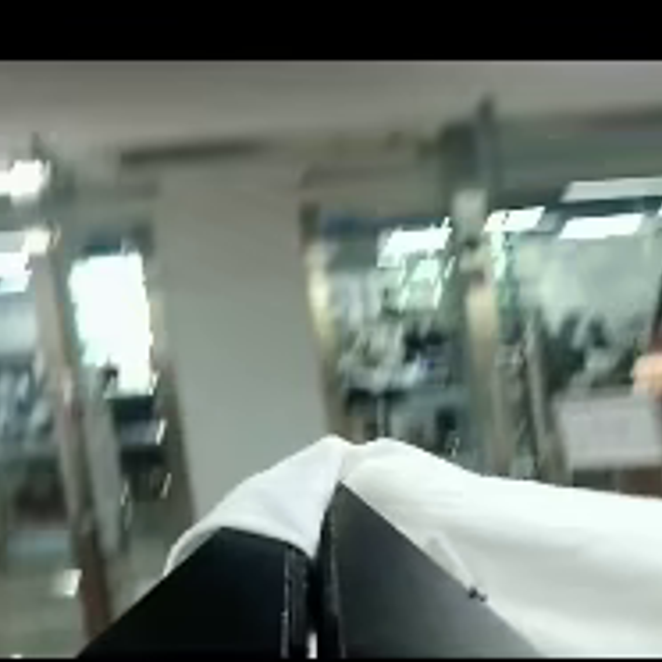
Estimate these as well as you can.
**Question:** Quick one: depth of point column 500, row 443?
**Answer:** About 196.9 cm

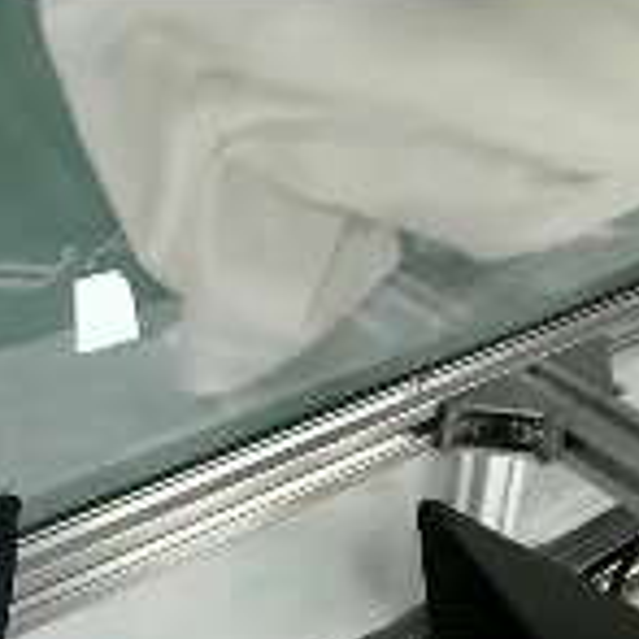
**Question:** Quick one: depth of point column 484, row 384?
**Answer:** About 35.1 cm

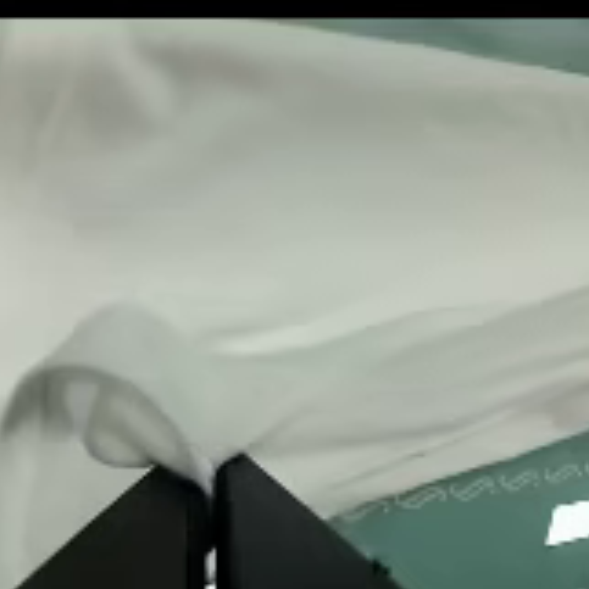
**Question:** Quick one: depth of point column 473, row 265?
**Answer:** About 34.2 cm

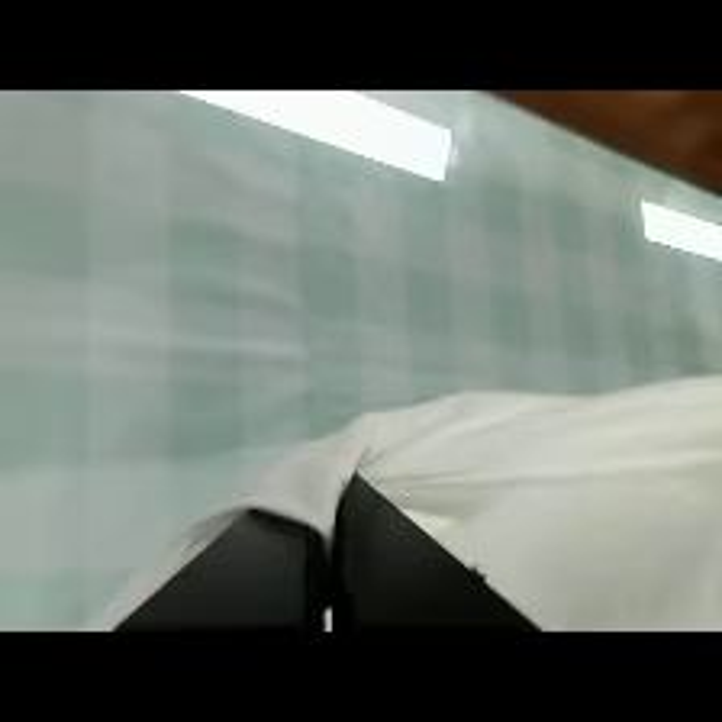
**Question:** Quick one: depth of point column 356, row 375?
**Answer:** About 43.1 cm

